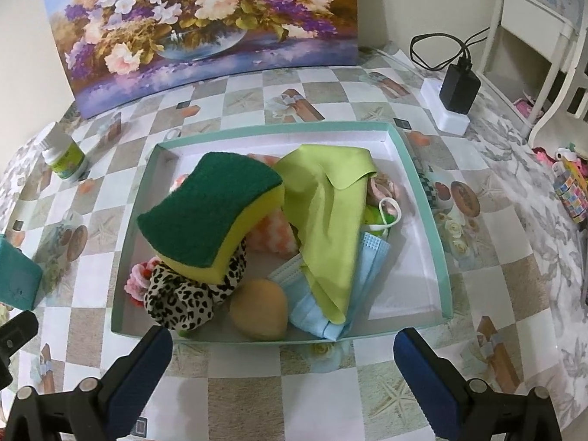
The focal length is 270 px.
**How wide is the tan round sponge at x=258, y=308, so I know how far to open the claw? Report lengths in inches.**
Looks like 1.7in.

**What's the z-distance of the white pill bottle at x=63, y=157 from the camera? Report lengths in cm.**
It's about 28.7cm away.

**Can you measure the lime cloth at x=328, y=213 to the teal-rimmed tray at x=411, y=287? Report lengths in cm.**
Around 10.1cm.

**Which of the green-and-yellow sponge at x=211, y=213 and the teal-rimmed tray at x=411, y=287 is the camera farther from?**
It would be the teal-rimmed tray.

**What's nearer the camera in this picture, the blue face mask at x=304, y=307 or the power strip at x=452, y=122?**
Pretty sure it's the blue face mask.

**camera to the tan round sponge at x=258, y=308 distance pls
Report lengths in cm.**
I'd say 18.7cm.

